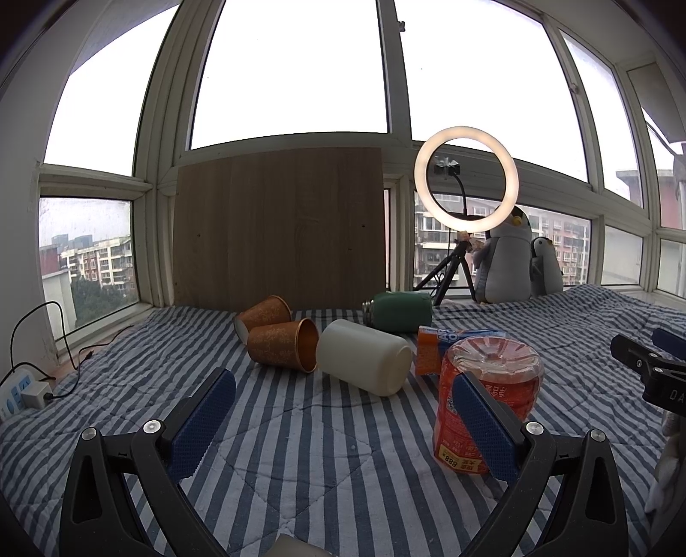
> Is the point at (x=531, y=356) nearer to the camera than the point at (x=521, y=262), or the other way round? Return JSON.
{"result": "point at (x=531, y=356)"}
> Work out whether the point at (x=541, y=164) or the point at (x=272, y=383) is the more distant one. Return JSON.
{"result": "point at (x=541, y=164)"}
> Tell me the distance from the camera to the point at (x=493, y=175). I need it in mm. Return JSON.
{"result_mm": 615}
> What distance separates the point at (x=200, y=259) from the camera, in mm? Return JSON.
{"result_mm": 601}
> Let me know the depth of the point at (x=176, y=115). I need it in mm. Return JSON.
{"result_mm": 548}
